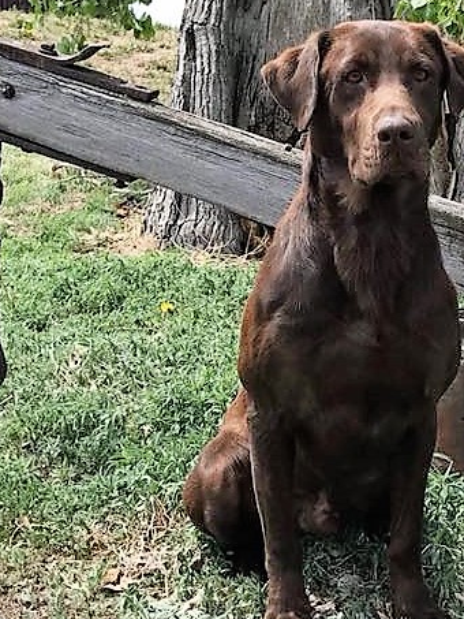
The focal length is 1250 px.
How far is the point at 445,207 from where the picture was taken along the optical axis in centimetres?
443

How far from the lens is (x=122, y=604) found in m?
3.58

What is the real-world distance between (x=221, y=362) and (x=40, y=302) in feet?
4.80

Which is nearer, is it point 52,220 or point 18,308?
point 18,308

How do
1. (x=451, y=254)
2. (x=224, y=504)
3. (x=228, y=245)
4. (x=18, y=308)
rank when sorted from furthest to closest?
1. (x=228, y=245)
2. (x=18, y=308)
3. (x=451, y=254)
4. (x=224, y=504)

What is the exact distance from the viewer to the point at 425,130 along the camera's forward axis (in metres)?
3.08

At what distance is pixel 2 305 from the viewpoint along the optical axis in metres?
6.47

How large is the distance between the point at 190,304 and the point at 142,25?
2.29 meters

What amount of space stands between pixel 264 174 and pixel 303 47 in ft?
3.73

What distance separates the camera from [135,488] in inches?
167

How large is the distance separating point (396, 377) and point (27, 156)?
7375 millimetres

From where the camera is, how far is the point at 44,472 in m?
4.48

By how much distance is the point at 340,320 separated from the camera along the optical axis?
323cm

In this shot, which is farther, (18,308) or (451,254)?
(18,308)

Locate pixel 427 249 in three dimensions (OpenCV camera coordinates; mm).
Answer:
(518, -159, 3296)

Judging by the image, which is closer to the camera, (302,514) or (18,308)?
(302,514)

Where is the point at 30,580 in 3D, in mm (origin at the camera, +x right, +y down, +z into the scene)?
(-606, 814, 3754)

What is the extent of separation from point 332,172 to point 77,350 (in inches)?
106

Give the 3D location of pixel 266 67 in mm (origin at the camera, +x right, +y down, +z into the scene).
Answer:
(93, -646, 3331)

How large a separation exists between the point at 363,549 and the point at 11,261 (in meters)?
3.98

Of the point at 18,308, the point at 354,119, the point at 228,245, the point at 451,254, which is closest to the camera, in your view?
the point at 354,119

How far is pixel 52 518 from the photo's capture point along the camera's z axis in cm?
408

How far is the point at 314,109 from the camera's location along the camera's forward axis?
10.3 feet
